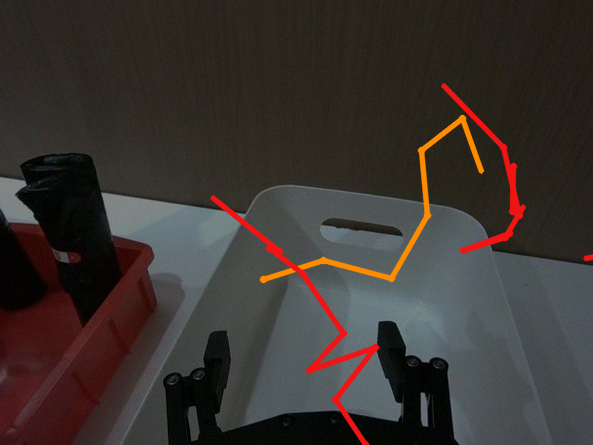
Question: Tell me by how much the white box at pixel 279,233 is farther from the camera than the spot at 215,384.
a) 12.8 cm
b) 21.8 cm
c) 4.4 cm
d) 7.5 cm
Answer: b)

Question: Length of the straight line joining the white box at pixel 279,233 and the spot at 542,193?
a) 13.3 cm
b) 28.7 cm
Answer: b)

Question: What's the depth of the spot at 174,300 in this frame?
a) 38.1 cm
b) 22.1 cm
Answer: a)

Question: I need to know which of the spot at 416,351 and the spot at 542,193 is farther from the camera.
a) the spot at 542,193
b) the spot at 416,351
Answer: a)

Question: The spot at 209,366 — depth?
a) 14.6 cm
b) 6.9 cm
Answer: a)

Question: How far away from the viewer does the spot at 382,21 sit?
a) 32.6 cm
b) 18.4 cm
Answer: a)

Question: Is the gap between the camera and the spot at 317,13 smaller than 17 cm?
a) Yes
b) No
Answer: b)

